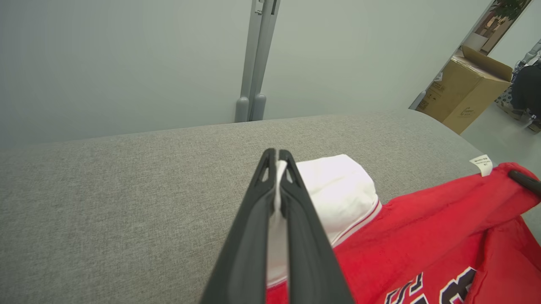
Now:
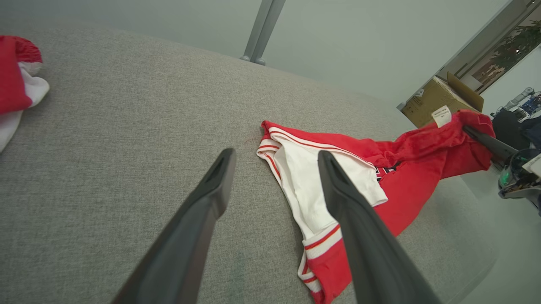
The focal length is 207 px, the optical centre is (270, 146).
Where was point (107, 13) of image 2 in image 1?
[75, 100]
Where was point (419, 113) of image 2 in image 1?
[442, 99]
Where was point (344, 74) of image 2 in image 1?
[354, 83]
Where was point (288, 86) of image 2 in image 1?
[309, 156]
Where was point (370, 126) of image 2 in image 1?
[422, 172]
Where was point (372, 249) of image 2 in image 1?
on the gripper
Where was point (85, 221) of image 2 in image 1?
out of view
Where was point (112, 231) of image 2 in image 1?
out of view
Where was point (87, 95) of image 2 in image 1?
out of view
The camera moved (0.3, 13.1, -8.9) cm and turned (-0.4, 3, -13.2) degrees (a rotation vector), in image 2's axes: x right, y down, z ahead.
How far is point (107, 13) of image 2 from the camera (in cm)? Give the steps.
Match in image 1: (75, 100)
Lens distortion: too large to triangulate
Depth ≈ 47.3 cm
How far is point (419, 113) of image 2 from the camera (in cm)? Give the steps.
Match in image 1: (442, 99)
Lens distortion: too large to triangulate
Depth ≈ 107.2 cm
